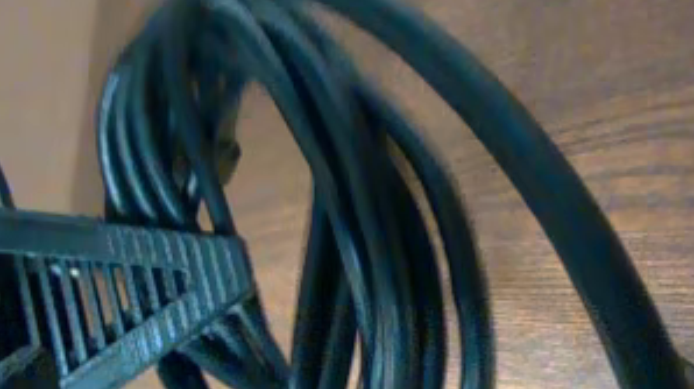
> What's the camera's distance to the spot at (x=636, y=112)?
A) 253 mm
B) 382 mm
A
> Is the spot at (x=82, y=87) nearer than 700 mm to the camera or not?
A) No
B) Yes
A
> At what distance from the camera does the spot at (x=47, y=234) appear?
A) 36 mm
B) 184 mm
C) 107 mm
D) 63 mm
B
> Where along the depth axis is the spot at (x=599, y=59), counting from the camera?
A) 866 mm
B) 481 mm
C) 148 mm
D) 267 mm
D
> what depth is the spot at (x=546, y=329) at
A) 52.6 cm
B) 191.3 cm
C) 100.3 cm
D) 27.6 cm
D
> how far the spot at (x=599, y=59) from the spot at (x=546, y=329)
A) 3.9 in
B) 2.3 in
A
